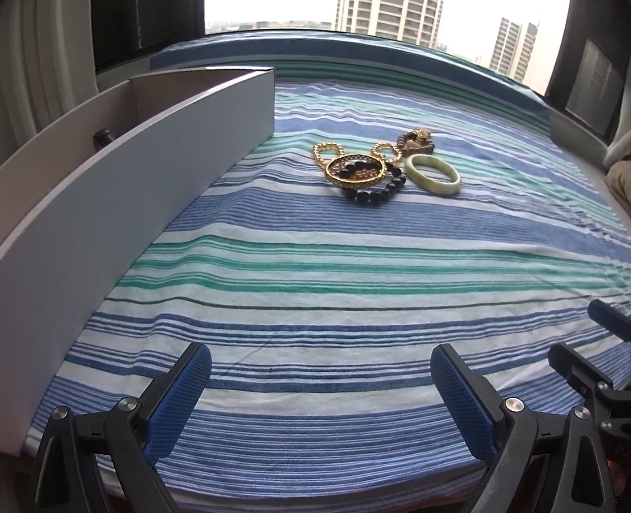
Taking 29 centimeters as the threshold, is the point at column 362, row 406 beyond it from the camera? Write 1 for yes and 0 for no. 0
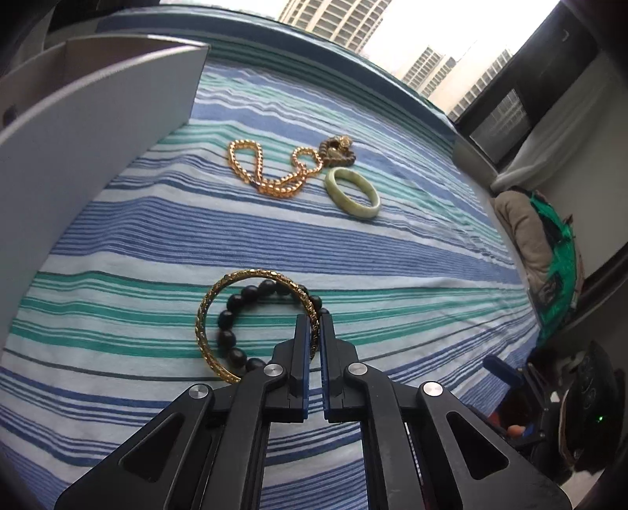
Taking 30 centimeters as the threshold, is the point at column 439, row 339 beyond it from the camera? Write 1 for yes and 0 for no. 0
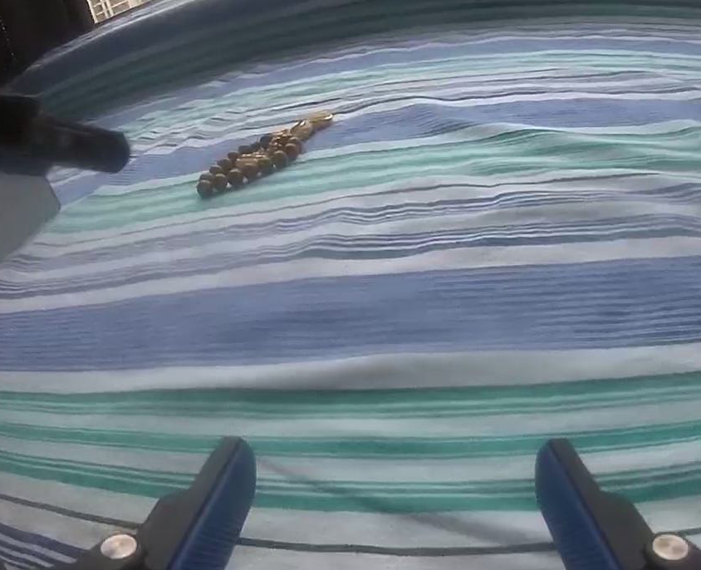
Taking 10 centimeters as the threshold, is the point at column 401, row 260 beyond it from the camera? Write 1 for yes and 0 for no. 1
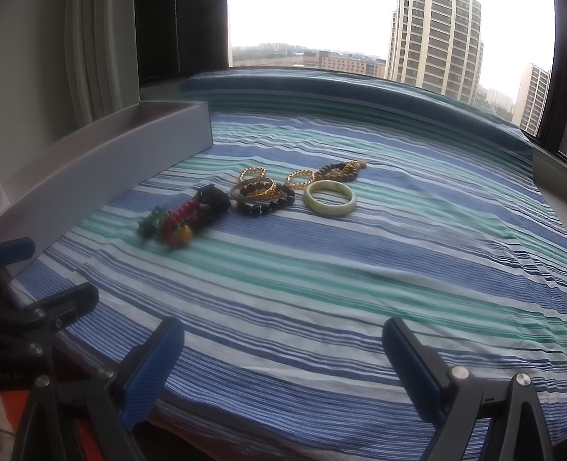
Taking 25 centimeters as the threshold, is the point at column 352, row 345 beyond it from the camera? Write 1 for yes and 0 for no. 0
